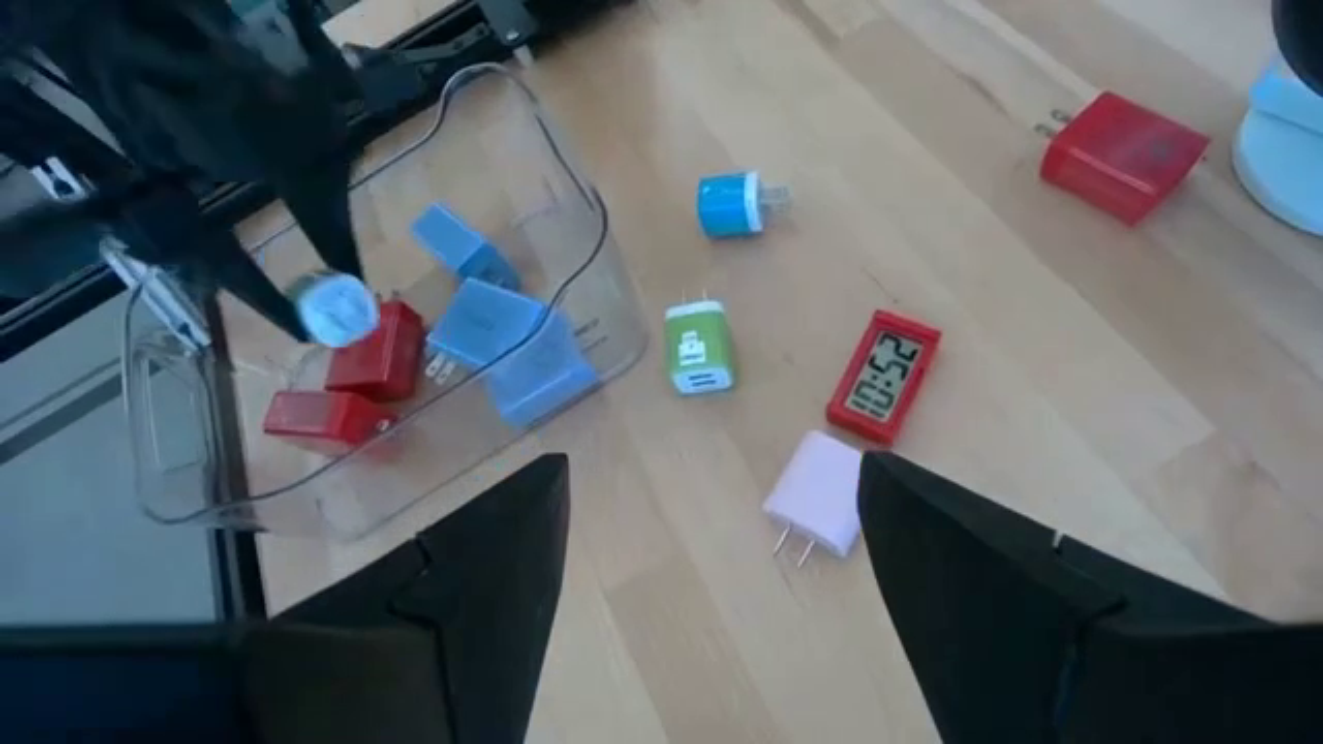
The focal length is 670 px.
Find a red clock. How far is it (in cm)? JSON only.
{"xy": [885, 377], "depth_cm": 33.3}
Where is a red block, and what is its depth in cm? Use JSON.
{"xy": [1125, 153], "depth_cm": 33.1}
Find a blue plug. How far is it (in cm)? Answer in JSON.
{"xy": [728, 203], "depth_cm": 38.4}
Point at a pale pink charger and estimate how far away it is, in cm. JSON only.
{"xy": [815, 497], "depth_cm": 30.5}
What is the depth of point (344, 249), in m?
0.32
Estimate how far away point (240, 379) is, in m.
0.47
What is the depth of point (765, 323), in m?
0.38
